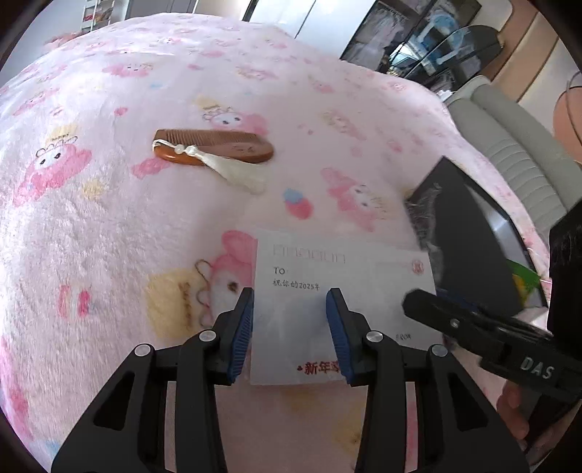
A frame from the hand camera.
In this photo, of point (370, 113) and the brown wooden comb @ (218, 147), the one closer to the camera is the brown wooden comb @ (218, 147).
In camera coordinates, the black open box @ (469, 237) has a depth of 195 mm.
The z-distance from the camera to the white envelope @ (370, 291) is 134 mm.
